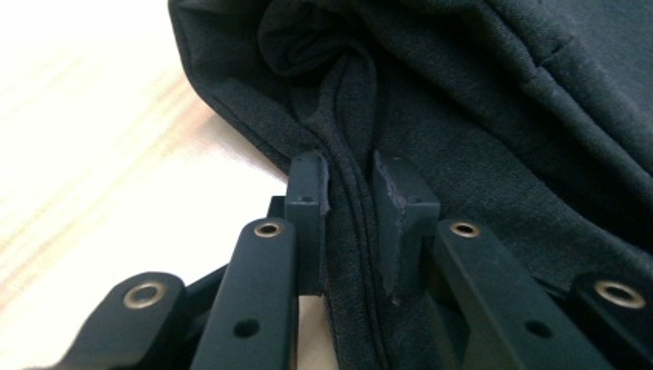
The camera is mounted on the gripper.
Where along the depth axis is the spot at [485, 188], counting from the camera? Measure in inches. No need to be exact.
4 inches
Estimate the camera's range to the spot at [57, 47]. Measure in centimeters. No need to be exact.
15 centimeters
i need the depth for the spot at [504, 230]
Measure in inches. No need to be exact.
4 inches
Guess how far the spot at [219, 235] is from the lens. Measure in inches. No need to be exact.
5 inches
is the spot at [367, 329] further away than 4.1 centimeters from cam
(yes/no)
yes
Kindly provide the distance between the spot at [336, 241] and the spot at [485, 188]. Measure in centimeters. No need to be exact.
5 centimeters
